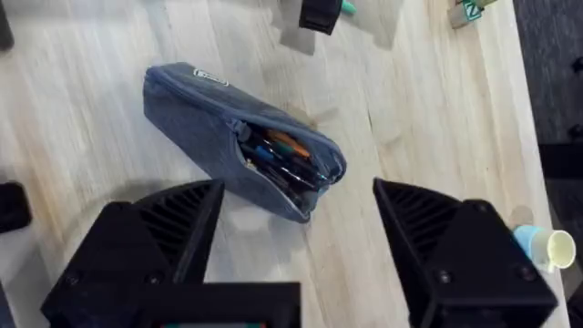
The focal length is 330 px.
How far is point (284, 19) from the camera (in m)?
0.424
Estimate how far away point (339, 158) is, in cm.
36.2
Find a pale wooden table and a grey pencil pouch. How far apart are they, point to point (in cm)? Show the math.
Pale wooden table: at (410, 119), depth ≈ 48.6 cm
Grey pencil pouch: at (229, 137), depth ≈ 32.1 cm
Difference in the image plane ≈ 23.4 cm
Depth difference = 48.6 - 32.1 = 16.5 cm
Total distance = √(difference in the image plane² + depth difference²) = √(23.4² + 16.5²) = 28.6 cm
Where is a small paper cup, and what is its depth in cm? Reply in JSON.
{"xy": [544, 245], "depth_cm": 49.1}
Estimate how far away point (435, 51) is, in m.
0.502
